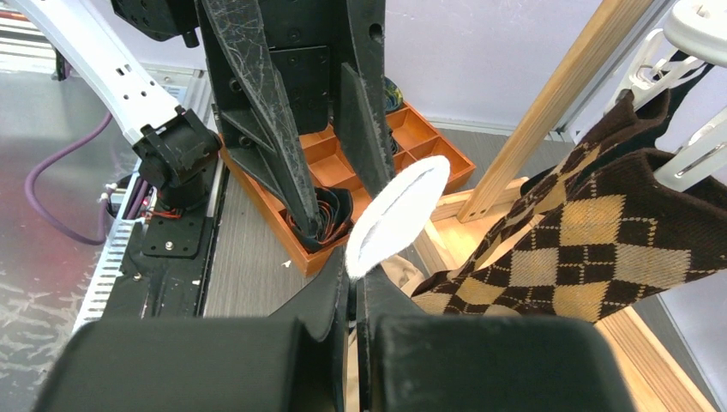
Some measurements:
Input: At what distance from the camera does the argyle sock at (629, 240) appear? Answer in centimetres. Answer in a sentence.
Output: Judging by eye, the argyle sock at (629, 240) is 21 centimeters from the camera.
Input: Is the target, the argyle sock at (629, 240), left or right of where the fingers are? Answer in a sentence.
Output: To center on the argyle sock at (629, 240), the arm must translate right.
